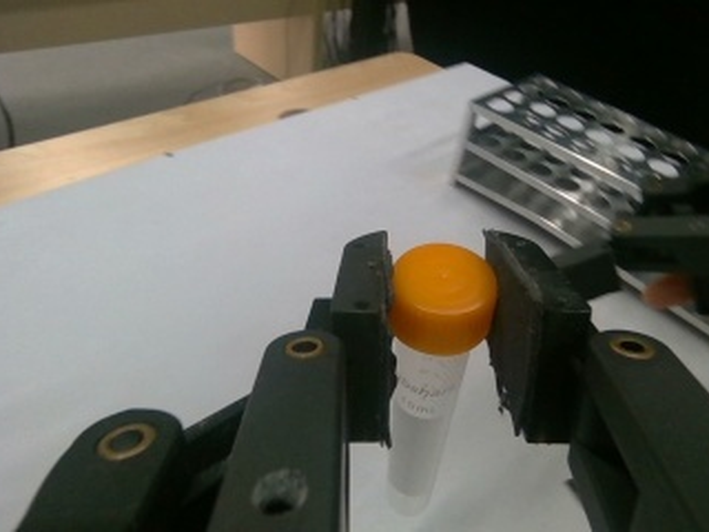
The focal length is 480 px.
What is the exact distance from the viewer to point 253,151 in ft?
1.309

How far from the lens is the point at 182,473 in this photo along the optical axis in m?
0.062

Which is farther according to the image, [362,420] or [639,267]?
[639,267]

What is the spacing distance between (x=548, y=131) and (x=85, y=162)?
1.176ft

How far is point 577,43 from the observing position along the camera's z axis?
1033 mm

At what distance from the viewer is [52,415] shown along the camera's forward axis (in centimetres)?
22.5

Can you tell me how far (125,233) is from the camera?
31.6cm

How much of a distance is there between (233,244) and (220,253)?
0.011m

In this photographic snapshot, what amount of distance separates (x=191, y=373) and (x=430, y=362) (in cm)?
18.4

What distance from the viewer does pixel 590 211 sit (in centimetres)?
31.1

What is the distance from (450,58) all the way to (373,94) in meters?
1.004

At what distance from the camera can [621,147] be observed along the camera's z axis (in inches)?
12.46

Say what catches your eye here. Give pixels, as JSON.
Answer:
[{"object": "clear test tube", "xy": [428, 417]}]

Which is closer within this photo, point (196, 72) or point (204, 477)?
point (204, 477)

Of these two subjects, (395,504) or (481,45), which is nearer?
(395,504)

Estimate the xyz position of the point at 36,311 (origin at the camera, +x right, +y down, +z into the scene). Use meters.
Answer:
(-0.168, 0.024, 0.266)

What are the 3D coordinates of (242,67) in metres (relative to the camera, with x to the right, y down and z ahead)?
(-0.485, -0.868, 2.137)

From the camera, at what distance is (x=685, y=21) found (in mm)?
846
